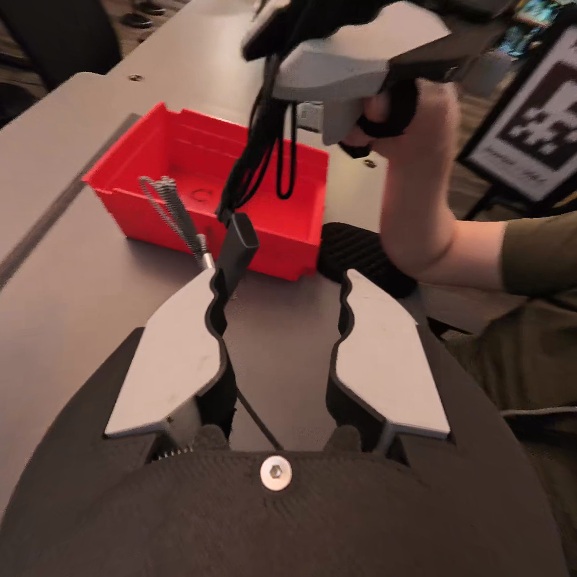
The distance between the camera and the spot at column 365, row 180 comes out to 60.9cm.
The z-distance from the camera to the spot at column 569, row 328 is 31.1cm.
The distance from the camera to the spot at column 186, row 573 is 3.9cm.
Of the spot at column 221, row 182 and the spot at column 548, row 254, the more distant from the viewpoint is the spot at column 221, row 182.
